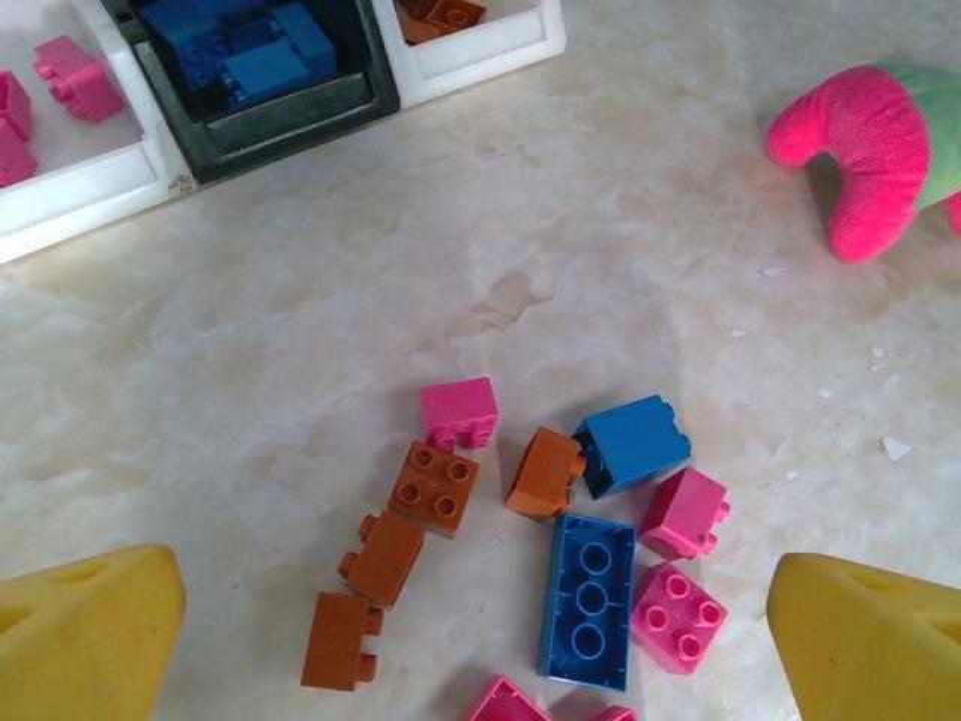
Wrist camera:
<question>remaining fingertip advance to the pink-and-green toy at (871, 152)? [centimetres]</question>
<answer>around 27.3 cm</answer>
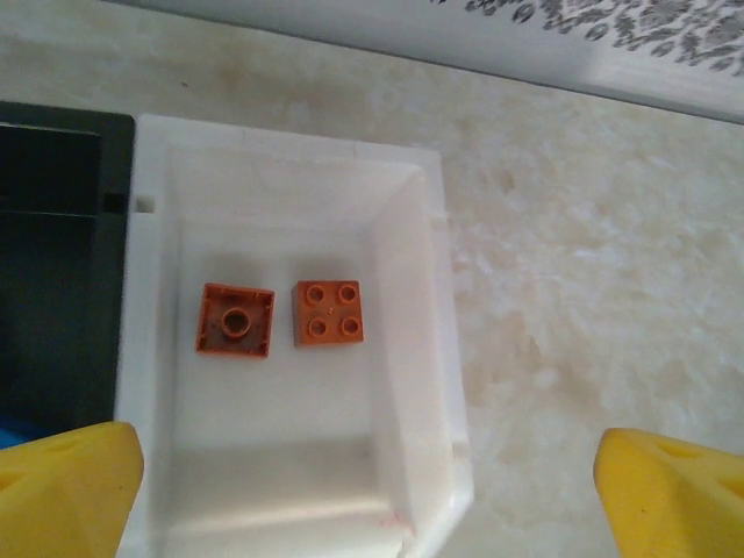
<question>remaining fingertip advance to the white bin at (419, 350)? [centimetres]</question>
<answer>around 9.4 cm</answer>
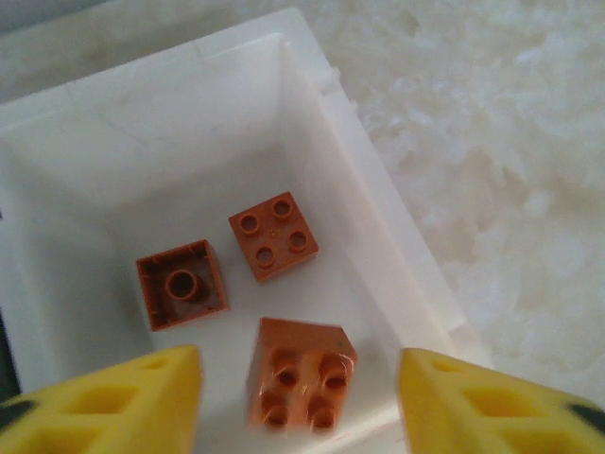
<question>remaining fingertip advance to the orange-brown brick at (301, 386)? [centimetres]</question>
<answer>around 1.9 cm</answer>
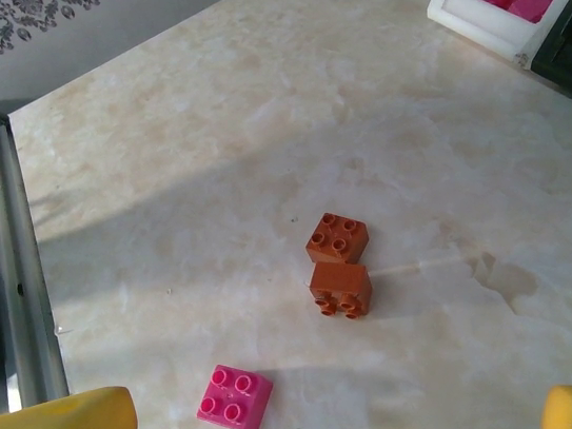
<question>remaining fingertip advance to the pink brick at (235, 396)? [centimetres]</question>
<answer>around 10.8 cm</answer>
